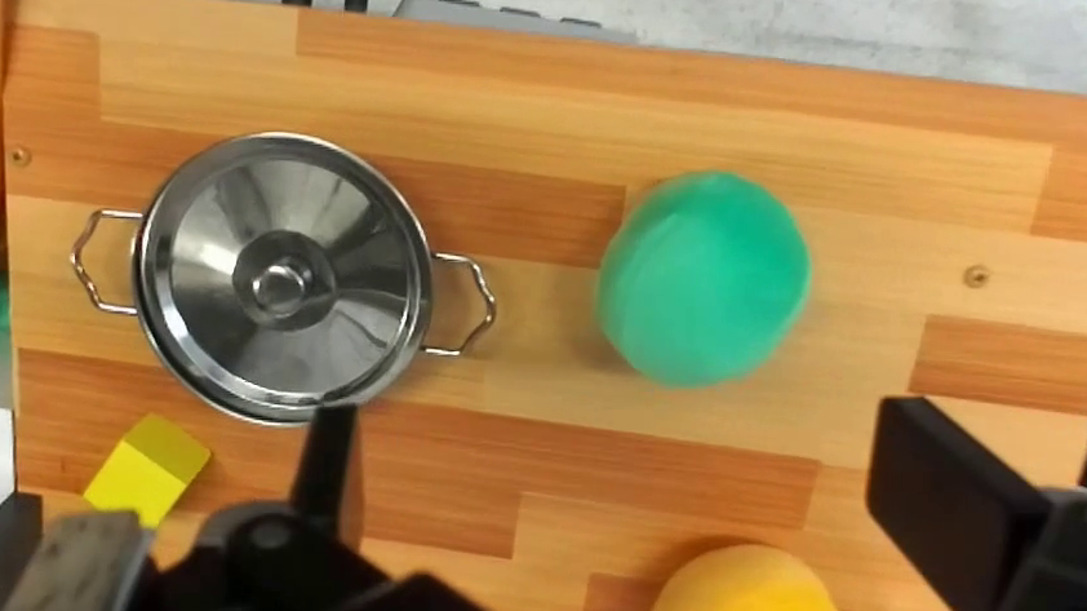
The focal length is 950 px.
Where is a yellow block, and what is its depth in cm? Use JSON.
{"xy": [149, 469], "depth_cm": 34.5}
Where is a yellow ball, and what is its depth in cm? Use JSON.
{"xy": [748, 596], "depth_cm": 33.4}
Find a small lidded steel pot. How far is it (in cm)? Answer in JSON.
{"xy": [282, 278], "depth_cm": 32.7}
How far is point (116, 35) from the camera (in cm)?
33.7
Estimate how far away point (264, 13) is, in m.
0.329
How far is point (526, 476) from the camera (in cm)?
35.8
